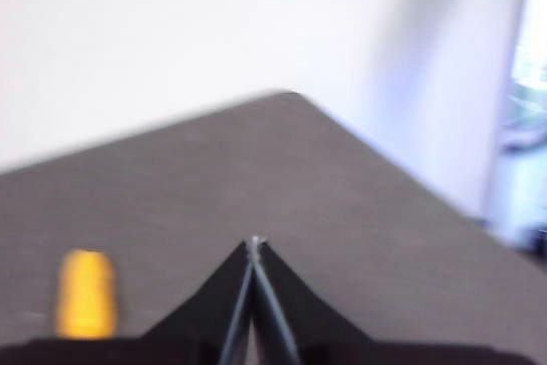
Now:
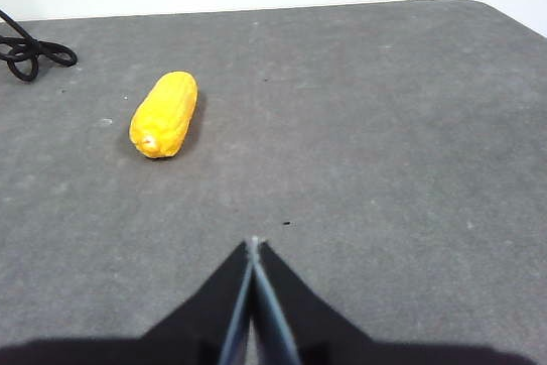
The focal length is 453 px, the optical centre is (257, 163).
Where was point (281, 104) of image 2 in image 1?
[177, 253]
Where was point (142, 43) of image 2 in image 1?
[33, 208]
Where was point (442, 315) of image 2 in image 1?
out of view
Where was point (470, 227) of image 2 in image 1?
hidden
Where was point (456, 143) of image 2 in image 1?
[310, 260]
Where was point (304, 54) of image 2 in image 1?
[182, 188]
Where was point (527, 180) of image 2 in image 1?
[359, 284]
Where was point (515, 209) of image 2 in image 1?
[355, 313]
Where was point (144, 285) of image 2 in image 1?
out of view
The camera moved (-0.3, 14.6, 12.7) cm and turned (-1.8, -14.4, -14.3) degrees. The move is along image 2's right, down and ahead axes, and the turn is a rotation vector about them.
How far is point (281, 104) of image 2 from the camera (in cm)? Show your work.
Same point in image 1: (177, 253)
Lens distortion: small
With the camera's turn undone = (177, 253) rotated by (1.8, 14.4, 14.3) degrees = (273, 229)
Parallax in y = 229 - 104 = 125 px
Pixels from centre = 229 - 163 = 66 px
Depth = (focal length * move down - pixels from centre * move ahead) / parallax = (453 * 14.6 - 66 * 12.7) / 125 = (6613.8 - 838.2) / 125 = 5775.6 / 125 = 46.2 cm
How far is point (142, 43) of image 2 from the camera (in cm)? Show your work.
Same point in image 1: (33, 208)
Lens distortion: small
With the camera's turn undone = (33, 208) rotated by (1.8, 14.4, 14.3) degrees = (159, 152)
Parallax in y = 152 - 43 = 109 px
Pixels from centre = 152 - 163 = -11 px
Depth = (focal length * move down - pixels from centre * move ahead) / parallax = (453 * 14.6 - (-11) * 12.7) / 109 = (6613.8 - (-139.7)) / 109 = 6753.5 / 109 = 62.0 cm
